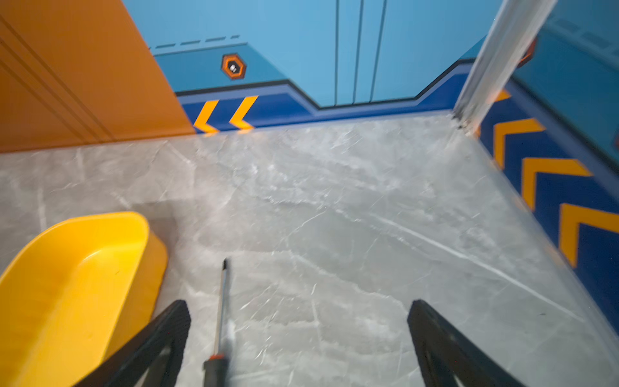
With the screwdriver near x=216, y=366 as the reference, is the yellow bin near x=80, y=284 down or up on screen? Up.
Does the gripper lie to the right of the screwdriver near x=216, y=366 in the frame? Yes.
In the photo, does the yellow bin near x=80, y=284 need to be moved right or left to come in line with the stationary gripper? Right.
